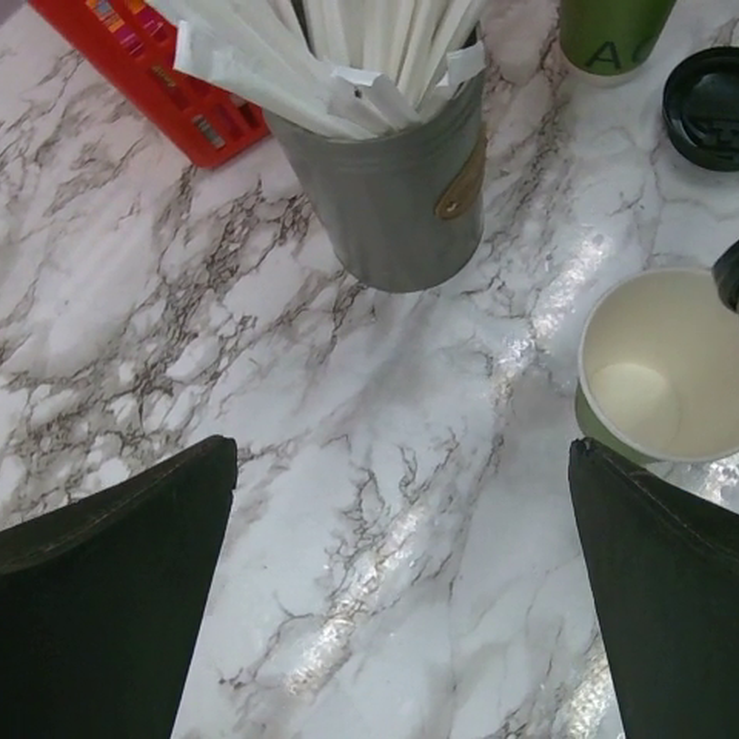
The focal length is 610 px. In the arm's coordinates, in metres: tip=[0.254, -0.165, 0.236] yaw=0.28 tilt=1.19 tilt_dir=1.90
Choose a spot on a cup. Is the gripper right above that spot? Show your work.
Cup: at (679, 388)
Where the gripper would land: (459, 522)
Error right in the picture ≈ 0.133 m
Error up in the picture ≈ 0.075 m
Picture right, in the arm's axes = (cos(yaw), sin(yaw)) = (cos(0.28), sin(0.28)) = (0.961, 0.276)
Picture up, in the arm's axes = (-sin(yaw), cos(yaw)) = (-0.276, 0.961)
Move = error right × picture right + error up × picture up = 0.133 × (0.961, 0.276) + 0.075 × (-0.276, 0.961) = (0.107, 0.109) m
Goal = tip + move = (0.254, -0.165) + (0.107, 0.109) = (0.361, -0.056) m
Distance to move = √(0.107² + 0.109²) = 0.153 m
Lined up (within 0.02 m)? 0.153 ≥ 0.02, so no
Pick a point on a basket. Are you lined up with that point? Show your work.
Basket: at (125, 39)
Where the gripper would land: (459, 522)
Error right in the picture ≈ -0.159 m
Error up in the picture ≈ 0.233 m
Picture right, in the arm's axes = (cos(yaw), sin(yaw)) = (cos(0.28), sin(0.28)) = (0.961, 0.276)
Picture up, in the arm's axes = (-sin(yaw), cos(yaw)) = (-0.276, 0.961)
Move = error right × picture right + error up × picture up = -0.159 × (0.961, 0.276) + 0.233 × (-0.276, 0.961) = (-0.217, 0.180) m
Goal = tip + move = (0.254, -0.165) + (-0.217, 0.180) = (0.037, 0.015) m
Distance to move = √((-0.217)² + 0.180²) = 0.282 m
Lined up (within 0.02 m)? 0.282 ≥ 0.02, so no
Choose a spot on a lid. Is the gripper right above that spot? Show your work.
Lid: at (735, 103)
Where the gripper would land: (459, 522)
Error right in the picture ≈ 0.189 m
Error up in the picture ≈ 0.264 m
Picture right, in the arm's axes = (cos(yaw), sin(yaw)) = (cos(0.28), sin(0.28)) = (0.961, 0.276)
Picture up, in the arm's axes = (-sin(yaw), cos(yaw)) = (-0.276, 0.961)
Move = error right × picture right + error up × picture up = 0.189 × (0.961, 0.276) + 0.264 × (-0.276, 0.961) = (0.109, 0.306) m
Goal = tip + move = (0.254, -0.165) + (0.109, 0.306) = (0.363, 0.141) m
Distance to move = √(0.109² + 0.306²) = 0.325 m
Lined up (within 0.02 m)? 0.325 ≥ 0.02, so no
